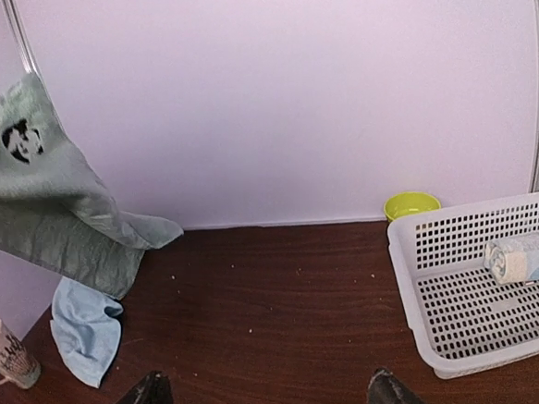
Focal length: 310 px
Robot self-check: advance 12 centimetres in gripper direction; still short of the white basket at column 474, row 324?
yes
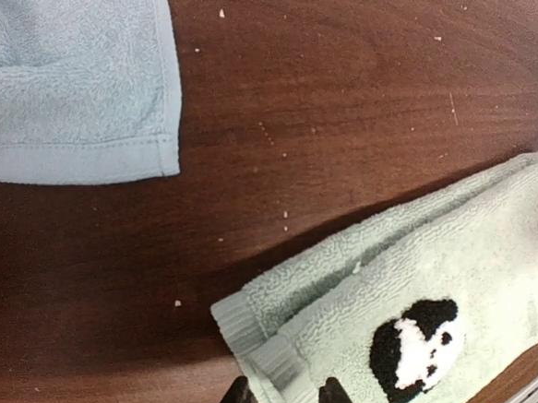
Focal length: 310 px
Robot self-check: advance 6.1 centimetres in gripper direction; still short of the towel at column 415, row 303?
no
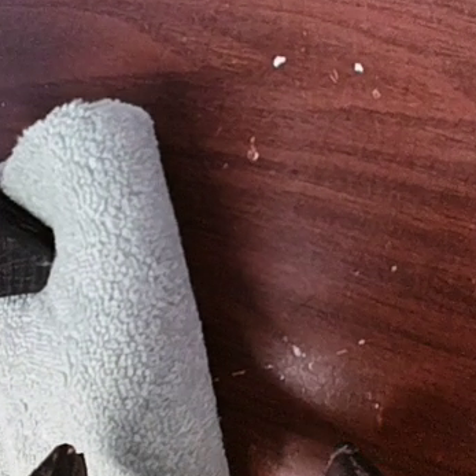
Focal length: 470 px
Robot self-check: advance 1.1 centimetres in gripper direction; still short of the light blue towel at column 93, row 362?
yes
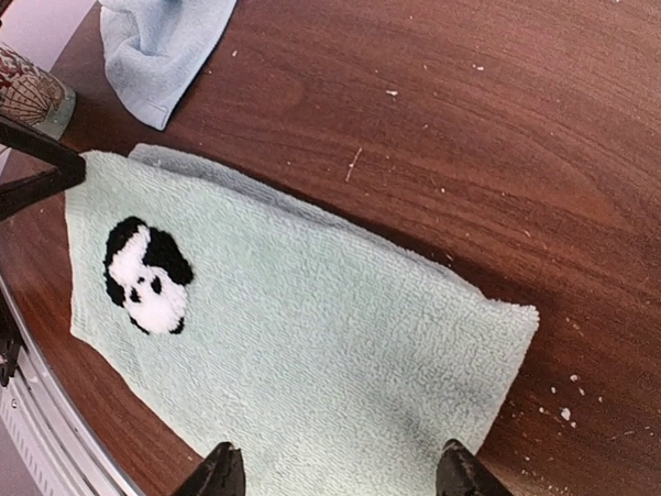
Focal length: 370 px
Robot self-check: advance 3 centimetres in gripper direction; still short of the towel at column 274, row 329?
yes
